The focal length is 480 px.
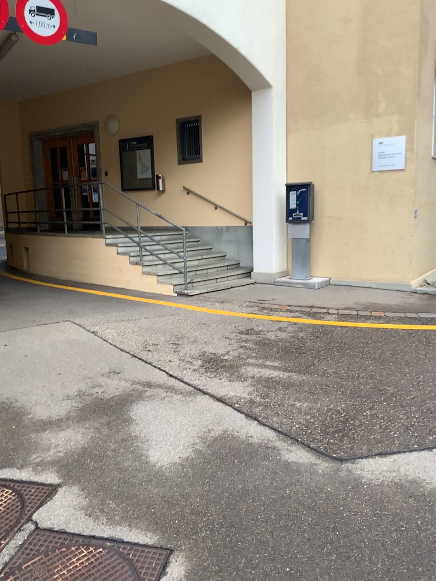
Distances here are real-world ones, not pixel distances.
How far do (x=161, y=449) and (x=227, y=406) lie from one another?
736 millimetres

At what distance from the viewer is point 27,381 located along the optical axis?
4.03m

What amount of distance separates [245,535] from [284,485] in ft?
1.46

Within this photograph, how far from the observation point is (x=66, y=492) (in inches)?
101

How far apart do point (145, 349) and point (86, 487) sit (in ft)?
7.39

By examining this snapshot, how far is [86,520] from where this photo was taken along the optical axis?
2.36 m

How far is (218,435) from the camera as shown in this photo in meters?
3.16

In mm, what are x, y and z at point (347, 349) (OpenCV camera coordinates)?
(1295, 650, 4789)

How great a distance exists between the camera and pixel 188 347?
490 cm

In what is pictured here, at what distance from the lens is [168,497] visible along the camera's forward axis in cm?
253

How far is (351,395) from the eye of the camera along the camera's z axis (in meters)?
3.75

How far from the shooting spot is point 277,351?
4.75m

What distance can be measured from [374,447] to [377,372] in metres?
1.29

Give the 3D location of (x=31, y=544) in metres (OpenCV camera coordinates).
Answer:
(-0.85, 1.19, 2.20)

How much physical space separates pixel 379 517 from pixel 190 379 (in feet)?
6.70

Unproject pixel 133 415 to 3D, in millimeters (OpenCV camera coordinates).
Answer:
(-593, 938, 3443)

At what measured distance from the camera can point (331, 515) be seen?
2381 millimetres
